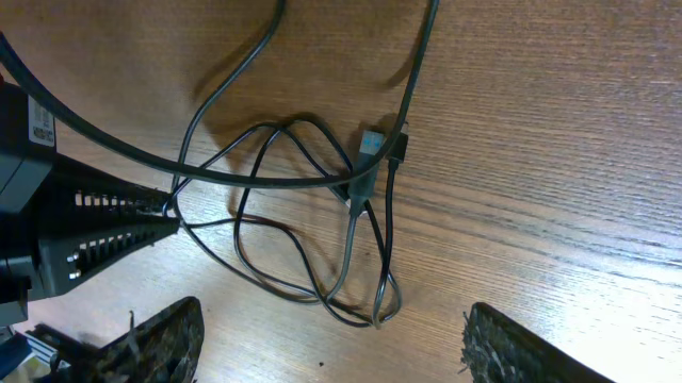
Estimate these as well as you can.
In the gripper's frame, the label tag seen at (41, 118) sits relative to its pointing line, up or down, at 4 cm up.
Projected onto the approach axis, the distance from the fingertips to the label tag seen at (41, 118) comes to 7 cm.
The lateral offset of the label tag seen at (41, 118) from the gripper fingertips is 13 cm left.
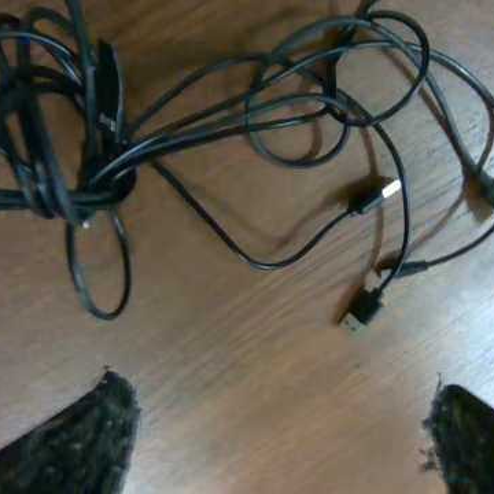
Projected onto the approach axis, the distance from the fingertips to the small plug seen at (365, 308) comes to 16 cm.
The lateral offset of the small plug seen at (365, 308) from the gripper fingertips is 4 cm right.
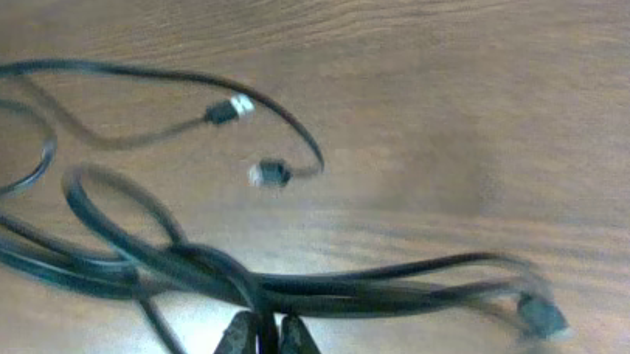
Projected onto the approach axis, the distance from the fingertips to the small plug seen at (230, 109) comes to 33 cm.
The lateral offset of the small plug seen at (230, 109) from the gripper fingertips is 4 cm left.
